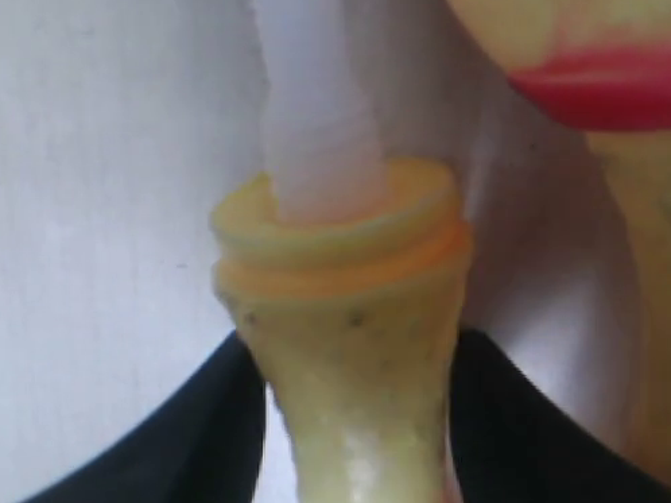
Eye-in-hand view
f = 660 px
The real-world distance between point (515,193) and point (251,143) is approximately 5.0 cm.
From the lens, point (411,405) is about 10.2 cm away.
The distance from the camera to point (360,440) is 10.4 cm.
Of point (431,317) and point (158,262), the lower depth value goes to point (431,317).
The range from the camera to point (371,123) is 11.8 cm.
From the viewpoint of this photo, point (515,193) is 11.8 cm away.
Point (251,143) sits 12.4 cm from the camera.
